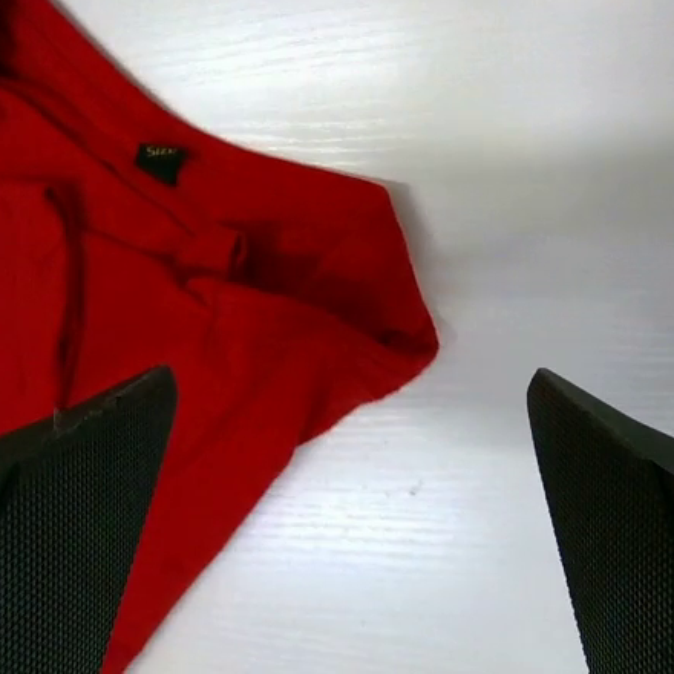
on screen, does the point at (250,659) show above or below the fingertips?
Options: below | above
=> below
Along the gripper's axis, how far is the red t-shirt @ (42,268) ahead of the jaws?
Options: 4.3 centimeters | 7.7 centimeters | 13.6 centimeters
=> 7.7 centimeters
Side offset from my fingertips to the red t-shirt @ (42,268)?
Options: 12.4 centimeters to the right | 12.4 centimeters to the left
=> 12.4 centimeters to the left
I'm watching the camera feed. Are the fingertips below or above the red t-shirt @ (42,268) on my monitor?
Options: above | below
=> below
